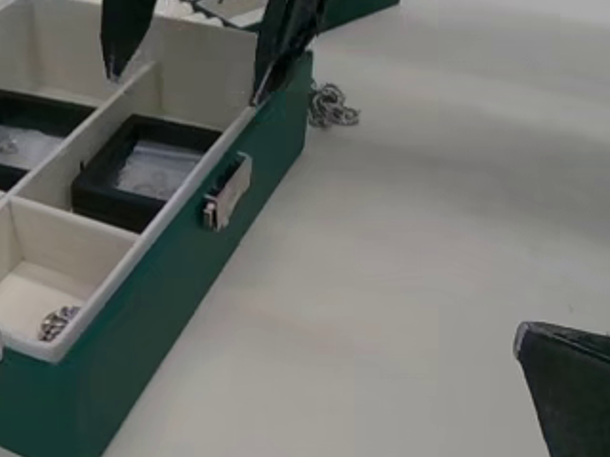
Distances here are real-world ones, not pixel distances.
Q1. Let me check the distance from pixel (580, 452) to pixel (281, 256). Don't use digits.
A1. twenty-five centimetres

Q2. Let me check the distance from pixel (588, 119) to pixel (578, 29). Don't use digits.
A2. eleven centimetres

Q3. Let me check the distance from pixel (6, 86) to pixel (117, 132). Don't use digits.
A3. eight centimetres

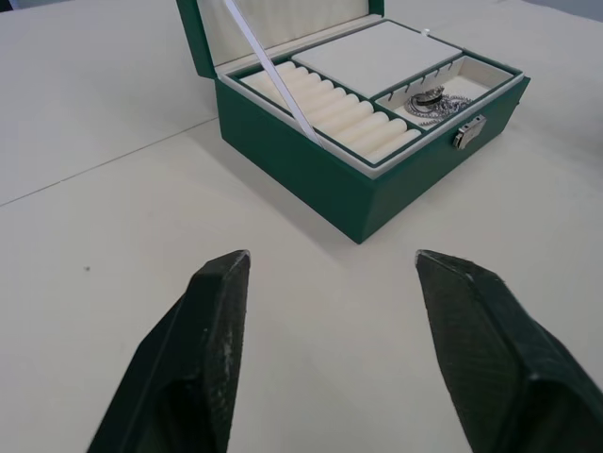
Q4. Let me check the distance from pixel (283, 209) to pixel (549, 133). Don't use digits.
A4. twenty-nine centimetres

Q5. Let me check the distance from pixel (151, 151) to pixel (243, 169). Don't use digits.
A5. eight centimetres

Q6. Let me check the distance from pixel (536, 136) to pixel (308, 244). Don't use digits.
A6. twenty-seven centimetres

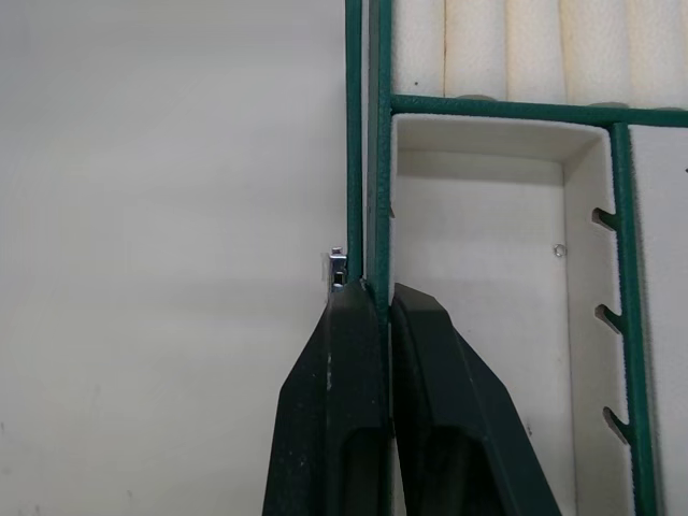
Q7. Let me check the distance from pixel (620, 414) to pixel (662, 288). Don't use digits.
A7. three centimetres

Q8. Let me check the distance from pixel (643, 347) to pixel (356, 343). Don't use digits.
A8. seven centimetres

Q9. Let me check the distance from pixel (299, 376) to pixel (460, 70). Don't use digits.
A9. eight centimetres

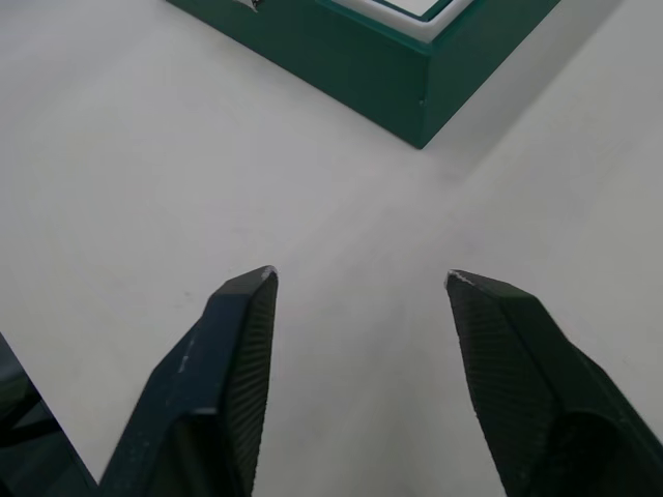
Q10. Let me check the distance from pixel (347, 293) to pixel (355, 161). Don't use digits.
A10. seven centimetres

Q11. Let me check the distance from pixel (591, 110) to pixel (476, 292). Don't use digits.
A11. fifteen centimetres

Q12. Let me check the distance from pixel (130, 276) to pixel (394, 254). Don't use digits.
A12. twelve centimetres

